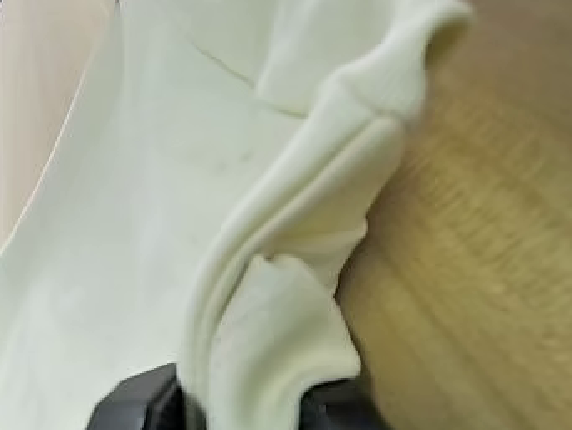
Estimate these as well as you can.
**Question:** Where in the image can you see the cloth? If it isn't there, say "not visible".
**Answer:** x=265, y=302

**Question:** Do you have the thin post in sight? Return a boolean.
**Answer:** false

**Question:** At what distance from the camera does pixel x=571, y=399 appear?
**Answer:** around 81 mm

